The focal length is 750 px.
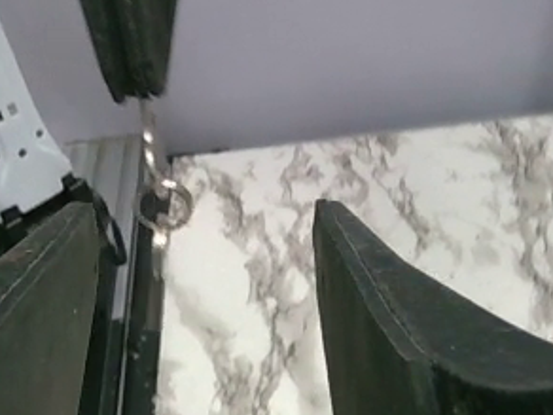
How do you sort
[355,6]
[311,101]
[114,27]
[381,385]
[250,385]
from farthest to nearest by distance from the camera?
[311,101]
[355,6]
[250,385]
[114,27]
[381,385]

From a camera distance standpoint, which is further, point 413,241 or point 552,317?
point 413,241

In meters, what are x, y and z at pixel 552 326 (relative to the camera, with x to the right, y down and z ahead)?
(0.204, 0.087, 0.577)

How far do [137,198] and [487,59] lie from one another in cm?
40.8

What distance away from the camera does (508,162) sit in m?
0.743

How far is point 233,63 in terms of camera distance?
79.4cm

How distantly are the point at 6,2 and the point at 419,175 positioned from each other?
0.451m

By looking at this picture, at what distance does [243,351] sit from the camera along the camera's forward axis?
0.582 m

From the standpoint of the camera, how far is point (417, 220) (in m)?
0.686

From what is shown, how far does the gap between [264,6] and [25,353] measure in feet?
2.296

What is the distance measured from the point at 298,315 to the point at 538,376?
1.784ft

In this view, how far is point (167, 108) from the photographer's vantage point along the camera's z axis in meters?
0.822

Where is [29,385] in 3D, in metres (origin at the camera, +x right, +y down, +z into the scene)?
(-0.032, 0.023, 0.098)

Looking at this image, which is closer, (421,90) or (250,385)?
(250,385)

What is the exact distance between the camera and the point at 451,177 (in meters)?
0.731

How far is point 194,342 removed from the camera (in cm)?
59.5

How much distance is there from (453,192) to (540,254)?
0.106 m

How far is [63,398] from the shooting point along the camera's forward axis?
0.384 ft

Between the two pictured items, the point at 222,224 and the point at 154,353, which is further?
the point at 222,224

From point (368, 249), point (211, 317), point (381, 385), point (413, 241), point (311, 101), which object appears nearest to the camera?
point (381, 385)

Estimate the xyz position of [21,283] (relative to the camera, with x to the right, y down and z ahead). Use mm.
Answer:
(-34, 10, 100)

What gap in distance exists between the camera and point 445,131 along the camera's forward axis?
2.609 feet

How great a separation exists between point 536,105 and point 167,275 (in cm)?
47.6
